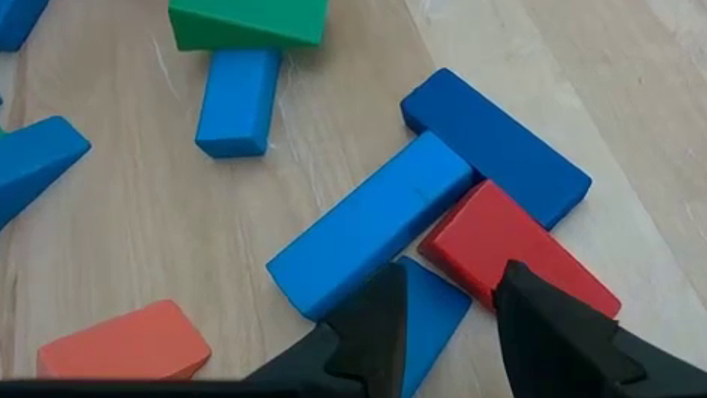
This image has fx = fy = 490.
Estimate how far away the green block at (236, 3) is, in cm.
19.4
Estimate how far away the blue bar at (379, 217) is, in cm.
16.6
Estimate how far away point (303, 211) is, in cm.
18.7
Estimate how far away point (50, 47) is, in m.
0.24
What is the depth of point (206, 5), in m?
0.19
